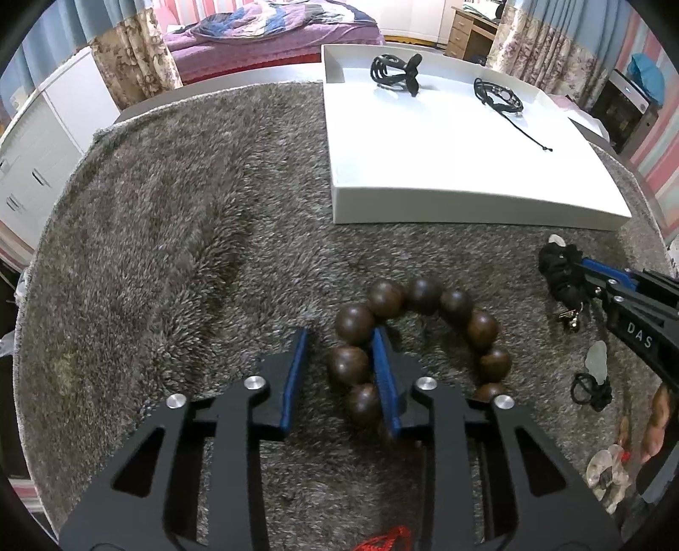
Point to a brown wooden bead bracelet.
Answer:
(418, 293)

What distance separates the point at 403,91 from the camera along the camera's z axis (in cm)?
22.7

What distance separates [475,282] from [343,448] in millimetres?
118

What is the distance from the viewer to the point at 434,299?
124mm

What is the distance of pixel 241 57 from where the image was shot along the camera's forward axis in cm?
131.4

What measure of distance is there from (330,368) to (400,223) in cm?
9.5

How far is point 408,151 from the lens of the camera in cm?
18.4

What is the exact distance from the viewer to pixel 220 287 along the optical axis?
13.0 centimetres

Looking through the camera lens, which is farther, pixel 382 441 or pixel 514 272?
pixel 514 272

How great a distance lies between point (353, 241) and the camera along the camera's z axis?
0.493 feet

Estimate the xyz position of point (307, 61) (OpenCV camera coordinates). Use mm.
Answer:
(-231, -1541, 1463)

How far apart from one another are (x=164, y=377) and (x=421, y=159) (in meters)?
0.218

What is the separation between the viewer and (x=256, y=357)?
0.122 meters

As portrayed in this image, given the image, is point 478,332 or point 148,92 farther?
point 148,92

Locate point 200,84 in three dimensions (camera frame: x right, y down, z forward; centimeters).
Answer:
(-19.4, -26.2, 26.1)

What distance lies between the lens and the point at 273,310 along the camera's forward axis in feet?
0.433

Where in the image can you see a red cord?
(382,541)

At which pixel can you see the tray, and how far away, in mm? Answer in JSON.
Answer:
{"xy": [467, 210], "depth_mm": 145}

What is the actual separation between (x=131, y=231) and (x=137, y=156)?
0.104 meters

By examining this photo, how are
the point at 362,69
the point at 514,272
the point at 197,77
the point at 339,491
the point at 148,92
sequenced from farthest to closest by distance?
the point at 197,77 > the point at 148,92 > the point at 362,69 > the point at 514,272 > the point at 339,491
